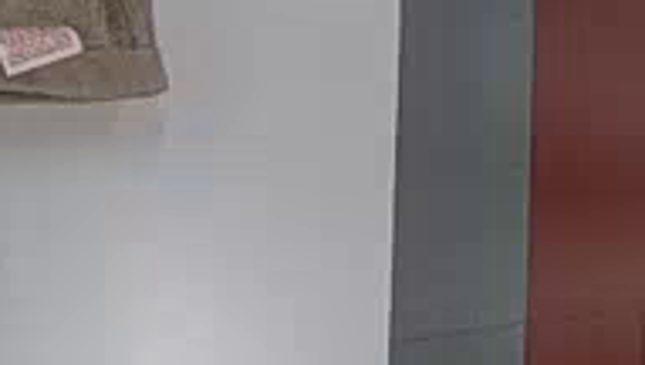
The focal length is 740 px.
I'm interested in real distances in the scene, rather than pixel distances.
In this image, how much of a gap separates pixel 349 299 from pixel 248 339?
2.60 inches

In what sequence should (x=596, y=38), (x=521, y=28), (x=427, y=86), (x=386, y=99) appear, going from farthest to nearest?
(x=596, y=38) → (x=521, y=28) → (x=427, y=86) → (x=386, y=99)

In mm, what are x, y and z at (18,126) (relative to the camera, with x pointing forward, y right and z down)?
(249, -107, -20)

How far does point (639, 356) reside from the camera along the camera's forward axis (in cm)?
265.9

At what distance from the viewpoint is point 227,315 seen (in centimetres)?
31.3

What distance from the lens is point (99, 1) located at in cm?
26.7

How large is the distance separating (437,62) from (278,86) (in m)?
1.51

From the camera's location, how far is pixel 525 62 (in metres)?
2.09

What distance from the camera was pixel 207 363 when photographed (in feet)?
1.00

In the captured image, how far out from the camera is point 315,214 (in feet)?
1.15

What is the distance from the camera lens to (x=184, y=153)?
29.8 cm

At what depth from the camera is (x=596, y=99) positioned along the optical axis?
7.906ft

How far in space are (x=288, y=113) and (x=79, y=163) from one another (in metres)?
0.11

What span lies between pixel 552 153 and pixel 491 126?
13.09 inches

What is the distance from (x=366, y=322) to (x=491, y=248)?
5.429ft

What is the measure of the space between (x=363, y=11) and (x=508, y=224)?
174.0 cm

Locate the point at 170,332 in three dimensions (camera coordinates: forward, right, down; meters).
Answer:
(0.292, -0.062, 0.061)

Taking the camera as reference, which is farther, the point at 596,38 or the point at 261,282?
the point at 596,38

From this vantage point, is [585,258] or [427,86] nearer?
[427,86]

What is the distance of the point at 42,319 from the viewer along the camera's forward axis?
253 mm

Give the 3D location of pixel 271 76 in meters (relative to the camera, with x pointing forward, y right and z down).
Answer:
(0.332, -0.024, -0.048)

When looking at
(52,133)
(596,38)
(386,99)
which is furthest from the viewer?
(596,38)
